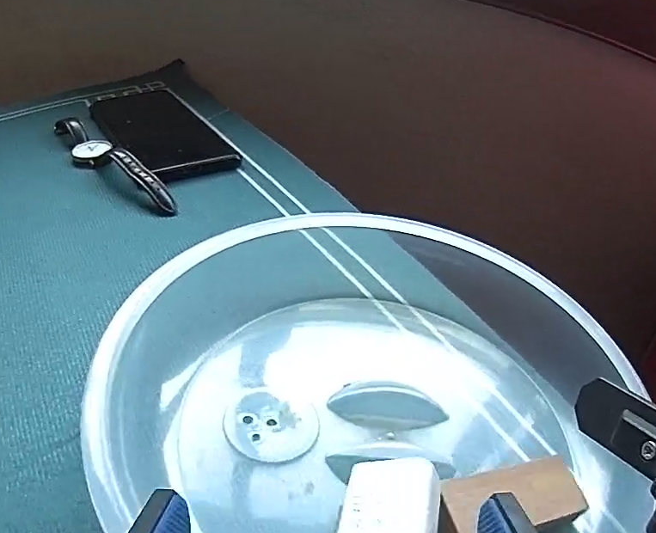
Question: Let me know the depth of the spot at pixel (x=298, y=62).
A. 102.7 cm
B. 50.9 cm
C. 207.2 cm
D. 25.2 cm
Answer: B. 50.9 cm

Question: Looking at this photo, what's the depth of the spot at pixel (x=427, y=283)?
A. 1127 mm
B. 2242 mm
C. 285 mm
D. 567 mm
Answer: C. 285 mm

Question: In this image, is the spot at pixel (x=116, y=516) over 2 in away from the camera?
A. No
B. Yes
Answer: B. Yes

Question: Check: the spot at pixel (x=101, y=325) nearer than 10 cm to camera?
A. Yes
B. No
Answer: B. No

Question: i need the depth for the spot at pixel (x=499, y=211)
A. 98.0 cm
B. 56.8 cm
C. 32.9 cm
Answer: B. 56.8 cm

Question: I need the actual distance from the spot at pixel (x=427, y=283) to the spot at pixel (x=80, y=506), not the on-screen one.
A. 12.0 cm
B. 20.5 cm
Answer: B. 20.5 cm

